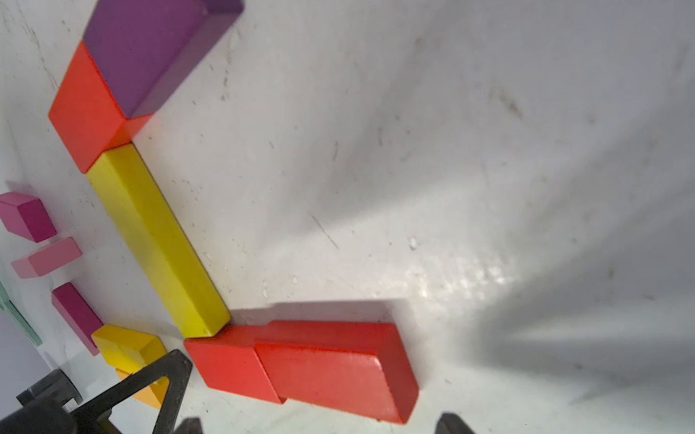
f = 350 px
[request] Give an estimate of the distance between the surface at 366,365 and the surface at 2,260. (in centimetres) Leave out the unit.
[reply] 52.4
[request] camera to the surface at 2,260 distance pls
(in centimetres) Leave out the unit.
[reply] 39.3
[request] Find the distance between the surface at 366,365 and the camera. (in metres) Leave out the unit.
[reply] 0.109
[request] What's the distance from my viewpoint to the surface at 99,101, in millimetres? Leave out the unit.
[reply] 124
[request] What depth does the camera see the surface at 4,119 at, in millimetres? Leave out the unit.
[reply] 212
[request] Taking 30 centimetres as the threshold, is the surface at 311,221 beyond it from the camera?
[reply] No.
